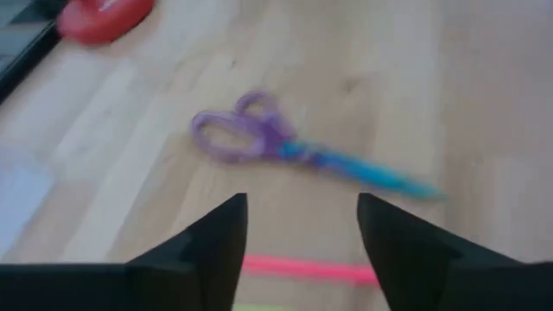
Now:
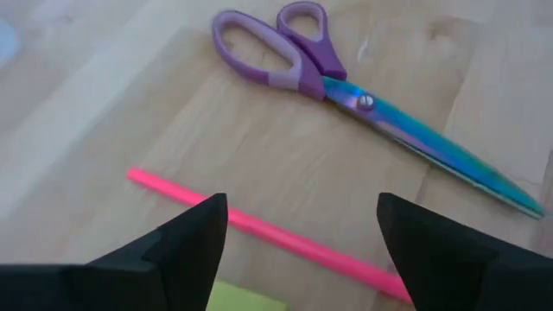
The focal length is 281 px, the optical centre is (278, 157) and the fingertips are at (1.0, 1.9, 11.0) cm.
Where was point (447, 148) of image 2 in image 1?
[372, 170]
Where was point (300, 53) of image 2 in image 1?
[261, 129]
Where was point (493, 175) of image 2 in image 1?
[406, 180]
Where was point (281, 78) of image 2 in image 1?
[251, 152]
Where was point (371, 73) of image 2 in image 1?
[313, 129]
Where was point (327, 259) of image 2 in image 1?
[315, 269]
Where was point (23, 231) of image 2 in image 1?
out of view
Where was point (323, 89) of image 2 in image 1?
[284, 150]
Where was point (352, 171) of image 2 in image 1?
[316, 204]
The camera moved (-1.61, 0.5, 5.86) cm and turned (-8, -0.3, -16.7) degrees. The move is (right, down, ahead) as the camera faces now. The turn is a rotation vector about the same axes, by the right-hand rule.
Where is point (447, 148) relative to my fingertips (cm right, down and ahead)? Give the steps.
Same point in image 1: (372, 170)
Lens distortion: small
With the camera's turn undone = (372, 170) rotated by (8, 0.3, 16.7) degrees = (371, 158)
Shift in x = 371 - 447 = -76 px
Pixels from centre = 371 - 278 = 93 px
Depth = (focal length · move right - pixels from centre · move ahead) / shift = (281 · (-1.61) - 93 · 5.86) / (-76) = (-452.41 - 544.98) / (-76) = -997.39 / (-76) = 13.1 cm
Right of the camera = (x - centre x) · depth / focal length = (447 - 278) · 13.1 / 281 = 7.9 cm
Down from the camera = (y - centre y) · depth / focal length = (148 - 157) · 13.1 / 281 = -0.4 cm
From the fingertips = (right, down, depth) - fingertips = (7.9, -0.4, 13.1) - (1.0, 1.9, 11.0) = (6.9, -2.3, 2.1) cm
Is that point where the fingertips would close? no
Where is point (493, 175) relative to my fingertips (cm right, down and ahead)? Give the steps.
Same point in image 1: (406, 180)
Lens distortion: small
With the camera's turn undone = (406, 180) rotated by (8, 0.3, 16.7) degrees = (400, 177)
Shift in x = 400 - 493 = -93 px
Pixels from centre = 400 - 278 = 122 px
Depth = (focal length · move right - pixels from centre · move ahead) / shift = (281 · (-1.61) - 122 · 5.86) / (-93) = (-452.41 - 714.92) / (-93) = -1167.33 / (-93) = 12.6 cm
Right of the camera ≈ 9.8 cm
Down from the camera ≈ 0.8 cm
From the fingertips = (right, down, depth) - fingertips = (9.8, 0.8, 12.6) - (1.0, 1.9, 11.0) = (8.8, -1.1, 1.6) cm
Is that point where the fingertips would close? no
